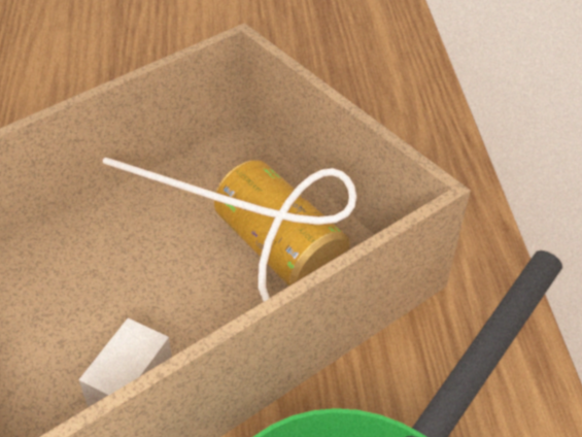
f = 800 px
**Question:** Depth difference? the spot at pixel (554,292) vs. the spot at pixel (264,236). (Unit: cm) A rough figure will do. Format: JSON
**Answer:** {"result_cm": 81}

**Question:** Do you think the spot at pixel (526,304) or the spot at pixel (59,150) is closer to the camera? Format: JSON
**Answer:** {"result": "spot at pixel (526,304)"}

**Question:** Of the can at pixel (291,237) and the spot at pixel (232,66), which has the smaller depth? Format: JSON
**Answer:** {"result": "can at pixel (291,237)"}

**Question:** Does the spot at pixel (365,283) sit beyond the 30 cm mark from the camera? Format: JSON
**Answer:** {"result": true}

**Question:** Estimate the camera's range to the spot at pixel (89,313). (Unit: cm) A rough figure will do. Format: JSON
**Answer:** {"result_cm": 69}

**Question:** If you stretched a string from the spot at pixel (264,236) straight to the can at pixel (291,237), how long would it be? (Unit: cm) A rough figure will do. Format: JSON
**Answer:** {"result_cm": 3}

